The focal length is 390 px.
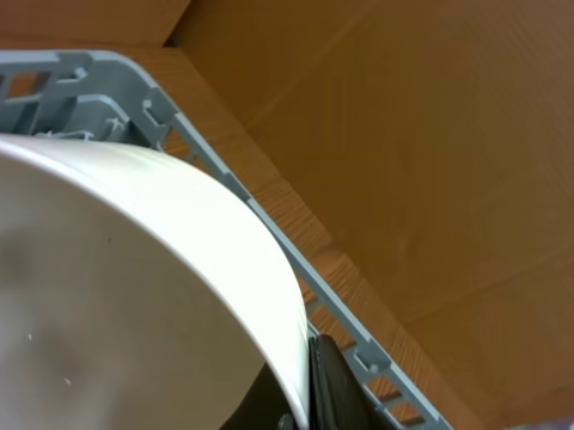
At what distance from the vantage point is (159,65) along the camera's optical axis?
547 mm

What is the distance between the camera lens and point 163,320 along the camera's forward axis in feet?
0.425

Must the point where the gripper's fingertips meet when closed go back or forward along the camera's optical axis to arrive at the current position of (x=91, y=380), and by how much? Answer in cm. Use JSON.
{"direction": "forward", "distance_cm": 3.4}

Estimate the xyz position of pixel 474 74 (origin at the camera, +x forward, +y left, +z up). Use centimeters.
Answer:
(42.4, -21.1, 15.8)

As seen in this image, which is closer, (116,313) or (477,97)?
(116,313)

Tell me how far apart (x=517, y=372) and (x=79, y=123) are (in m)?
0.601

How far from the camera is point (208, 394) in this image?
12.8 centimetres

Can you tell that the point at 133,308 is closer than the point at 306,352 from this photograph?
No

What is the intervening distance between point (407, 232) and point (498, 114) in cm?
18.2

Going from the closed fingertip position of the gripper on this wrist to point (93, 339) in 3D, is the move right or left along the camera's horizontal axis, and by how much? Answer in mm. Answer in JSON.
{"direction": "left", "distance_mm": 67}

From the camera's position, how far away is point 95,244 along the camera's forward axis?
119 millimetres

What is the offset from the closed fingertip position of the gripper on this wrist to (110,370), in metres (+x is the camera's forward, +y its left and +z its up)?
(0.035, 0.062, -0.017)

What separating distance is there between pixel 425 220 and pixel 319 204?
150mm

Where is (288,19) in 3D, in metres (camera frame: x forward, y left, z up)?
(0.507, -0.003, 0.257)

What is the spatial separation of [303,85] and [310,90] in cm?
1.2

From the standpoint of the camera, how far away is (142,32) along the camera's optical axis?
0.535 meters

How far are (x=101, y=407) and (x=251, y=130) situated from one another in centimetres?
50.0

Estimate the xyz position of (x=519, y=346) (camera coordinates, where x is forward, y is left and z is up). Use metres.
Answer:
(0.503, -0.312, -0.177)

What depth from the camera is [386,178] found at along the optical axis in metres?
0.509

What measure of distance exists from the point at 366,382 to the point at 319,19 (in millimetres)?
424

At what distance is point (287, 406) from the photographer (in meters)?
0.062

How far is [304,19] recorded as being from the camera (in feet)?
1.631

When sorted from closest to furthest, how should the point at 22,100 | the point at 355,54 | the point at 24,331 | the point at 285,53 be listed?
the point at 24,331
the point at 22,100
the point at 355,54
the point at 285,53

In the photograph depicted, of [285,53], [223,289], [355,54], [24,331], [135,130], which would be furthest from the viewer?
[285,53]

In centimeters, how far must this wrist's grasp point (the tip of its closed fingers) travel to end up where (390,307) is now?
50.3

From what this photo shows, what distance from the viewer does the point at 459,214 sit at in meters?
0.480

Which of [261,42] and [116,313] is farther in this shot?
[261,42]
